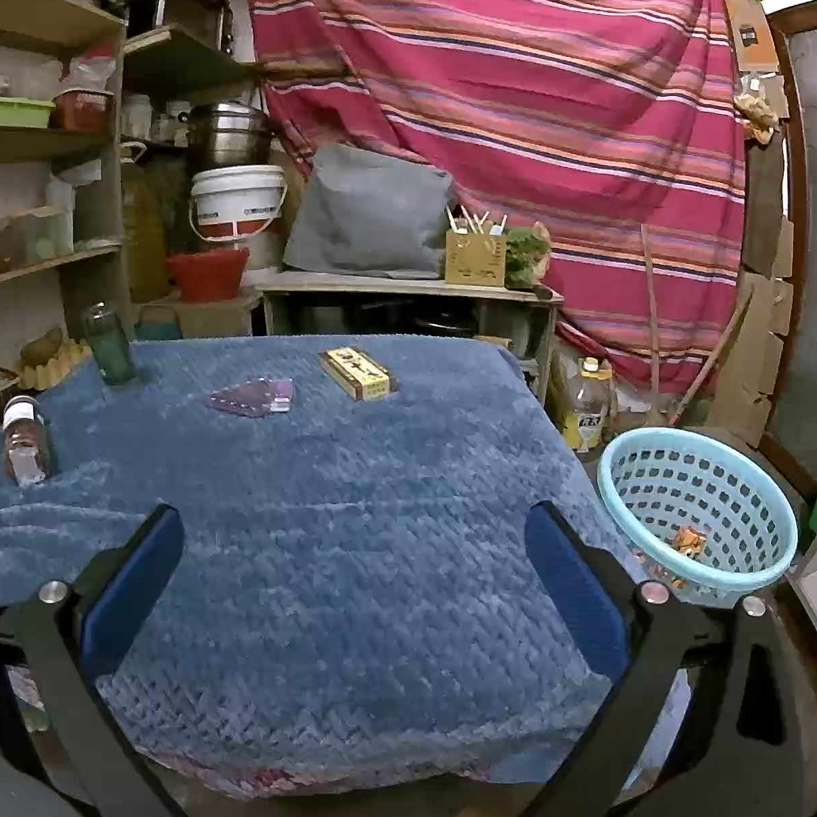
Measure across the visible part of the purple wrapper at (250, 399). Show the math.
Actual size ≈ 10.7 cm
Edges: (210, 406), (294, 392)
Size in the image = √((294 − 210)² + (406 − 392)²) = 85 px
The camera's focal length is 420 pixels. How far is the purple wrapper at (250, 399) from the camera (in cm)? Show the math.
Depth = focal length × actual size / size in the image = 420 × 10.7 / 85 = 52.9 cm
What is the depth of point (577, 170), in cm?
111.9
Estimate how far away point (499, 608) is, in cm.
22.2
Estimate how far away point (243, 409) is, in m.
0.48
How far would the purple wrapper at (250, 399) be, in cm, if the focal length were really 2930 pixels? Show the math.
Depth = focal length × actual size / size in the image = 2930 × 10.7 / 85 = 368.8 cm
